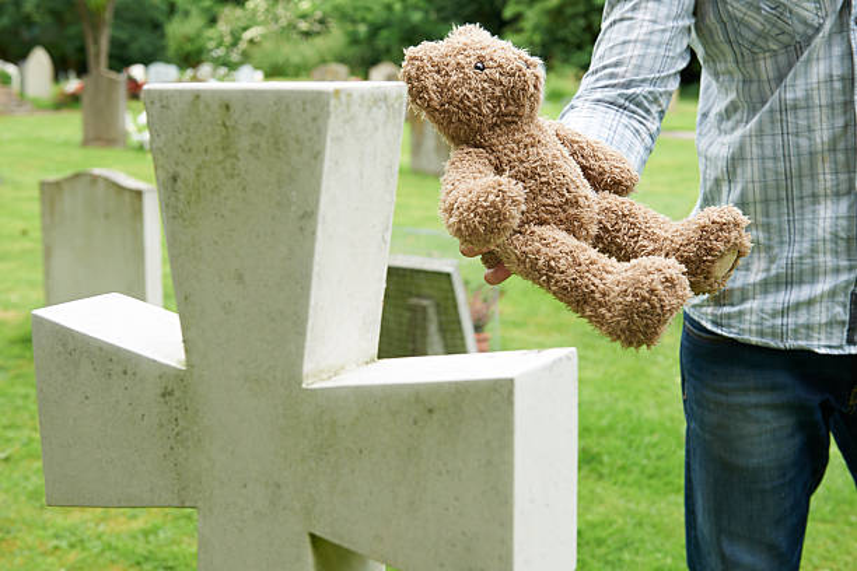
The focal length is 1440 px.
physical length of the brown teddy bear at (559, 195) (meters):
0.32
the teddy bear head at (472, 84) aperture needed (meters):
0.12
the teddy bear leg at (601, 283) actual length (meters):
0.15
